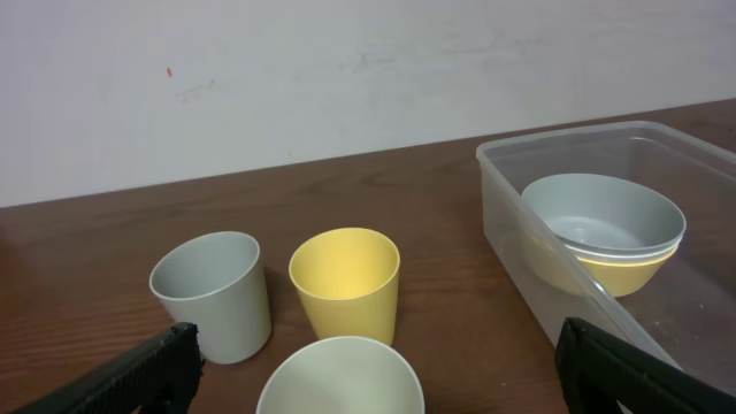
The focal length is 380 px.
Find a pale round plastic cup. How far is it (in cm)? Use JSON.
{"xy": [346, 375], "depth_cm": 21.2}
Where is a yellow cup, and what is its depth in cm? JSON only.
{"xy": [343, 266], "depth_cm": 30.0}
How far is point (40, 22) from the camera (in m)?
0.458
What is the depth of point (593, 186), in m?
0.354
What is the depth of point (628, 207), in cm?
33.9
